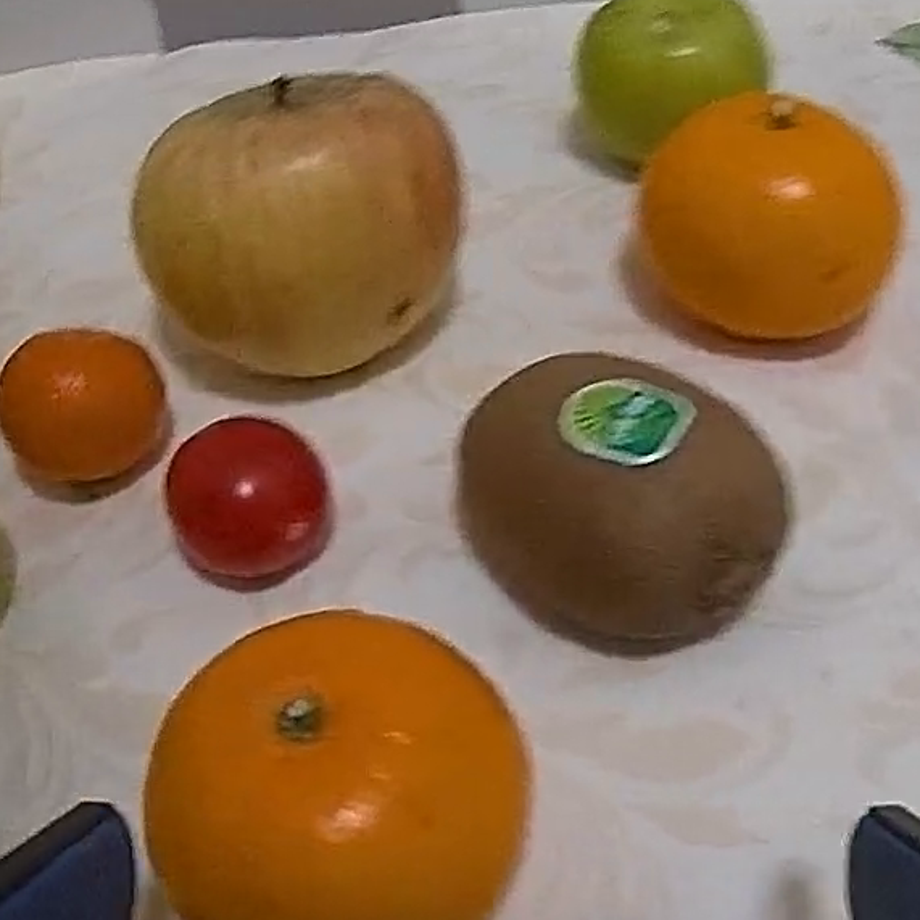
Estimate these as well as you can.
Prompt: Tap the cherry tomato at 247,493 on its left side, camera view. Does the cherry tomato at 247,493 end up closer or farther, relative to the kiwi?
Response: Closer.

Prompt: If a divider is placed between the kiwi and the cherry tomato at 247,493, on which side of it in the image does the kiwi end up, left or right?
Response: Right.

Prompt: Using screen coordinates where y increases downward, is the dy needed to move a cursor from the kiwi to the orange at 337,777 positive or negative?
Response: Positive.

